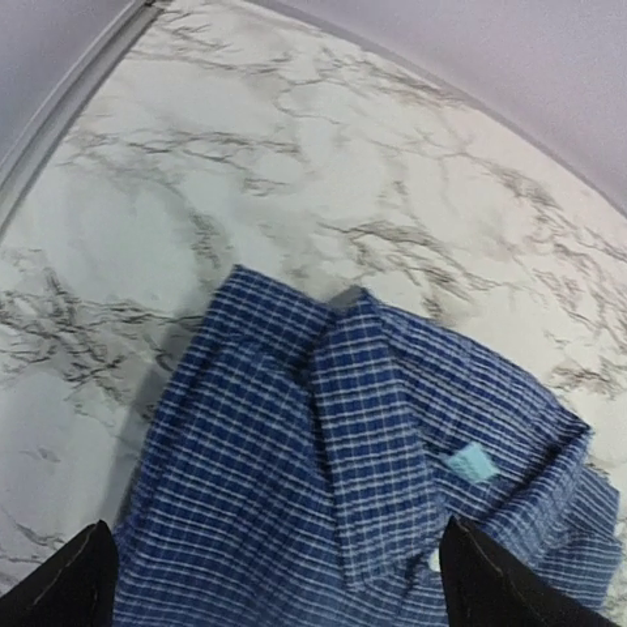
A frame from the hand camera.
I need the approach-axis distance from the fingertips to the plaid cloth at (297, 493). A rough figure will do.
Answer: roughly 2 inches
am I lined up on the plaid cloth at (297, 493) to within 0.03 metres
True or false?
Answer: false
